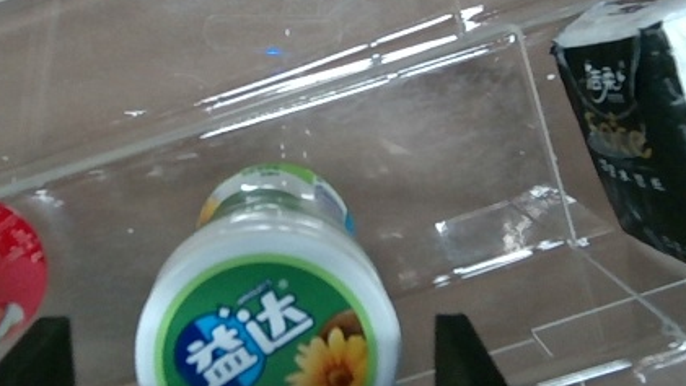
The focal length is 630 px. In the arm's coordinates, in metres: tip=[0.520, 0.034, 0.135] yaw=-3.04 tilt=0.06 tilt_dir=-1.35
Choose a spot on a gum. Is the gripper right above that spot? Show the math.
Gum: pixel (268, 362)
Where the gripper would land: (259, 322)
Error right in the image: about 0.004 m
Error up in the image: about 0.004 m
Image right, in the arm's axes = (cos(yaw), sin(yaw)) = (cos(-3.04), sin(-3.04)) = (-0.995, -0.101)
Image up, in the arm's axes = (-sin(yaw), cos(yaw)) = (0.101, -0.995)
Move = error right * image right + error up * image up = 0.004 * (-0.995, -0.101) + 0.004 * (0.101, -0.995) = (-0.004, -0.004) m
New position = tip + move = (0.520, 0.034) + (-0.004, -0.004) = (0.516, 0.030) m
Length of the move = sqrt((-0.004)^2 + (-0.004)^2) = 0.006 m
Lined up (within 0.02 m)? 0.006 < 0.02, so yes
